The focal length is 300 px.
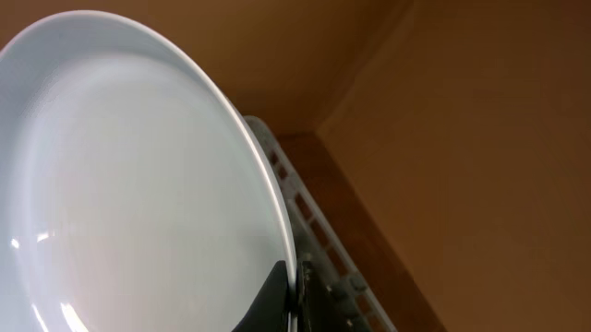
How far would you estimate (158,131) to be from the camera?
13.5 cm

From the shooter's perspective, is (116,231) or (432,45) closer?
(116,231)

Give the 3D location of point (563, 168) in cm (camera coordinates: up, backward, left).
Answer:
(-0.4, -40.8, -37.4)

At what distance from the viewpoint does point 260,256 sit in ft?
0.36

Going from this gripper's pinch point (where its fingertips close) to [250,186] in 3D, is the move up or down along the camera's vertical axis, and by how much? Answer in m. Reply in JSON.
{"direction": "up", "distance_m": 0.027}

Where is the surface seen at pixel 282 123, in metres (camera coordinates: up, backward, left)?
(0.093, -0.664, 0.023)

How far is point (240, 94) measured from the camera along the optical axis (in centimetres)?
52.3

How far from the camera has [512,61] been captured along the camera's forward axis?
439 millimetres

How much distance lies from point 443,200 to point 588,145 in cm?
21.8

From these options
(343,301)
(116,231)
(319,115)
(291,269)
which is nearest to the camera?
(291,269)

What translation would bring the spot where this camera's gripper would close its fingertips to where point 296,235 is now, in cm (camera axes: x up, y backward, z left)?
(-8.7, -42.5, -0.8)

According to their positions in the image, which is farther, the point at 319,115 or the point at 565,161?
the point at 319,115

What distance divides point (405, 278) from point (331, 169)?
283mm

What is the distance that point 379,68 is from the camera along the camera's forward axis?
60.8 centimetres

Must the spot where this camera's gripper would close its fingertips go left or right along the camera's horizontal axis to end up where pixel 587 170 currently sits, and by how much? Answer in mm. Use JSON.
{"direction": "right", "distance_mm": 388}

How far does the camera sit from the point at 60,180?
156 mm

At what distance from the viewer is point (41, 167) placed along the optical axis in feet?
0.52

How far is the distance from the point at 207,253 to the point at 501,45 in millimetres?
523

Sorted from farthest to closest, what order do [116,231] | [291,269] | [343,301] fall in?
1. [343,301]
2. [116,231]
3. [291,269]

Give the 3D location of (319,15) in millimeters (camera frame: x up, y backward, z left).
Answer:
(235, -467, -41)

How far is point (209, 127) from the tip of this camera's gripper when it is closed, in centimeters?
6.8

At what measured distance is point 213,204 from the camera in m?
0.12

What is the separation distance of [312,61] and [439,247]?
16.89 inches

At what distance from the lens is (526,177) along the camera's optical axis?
446 mm

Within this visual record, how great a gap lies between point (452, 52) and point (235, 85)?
36.9cm

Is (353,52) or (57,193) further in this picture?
(353,52)

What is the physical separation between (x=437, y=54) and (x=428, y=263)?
1.306 ft
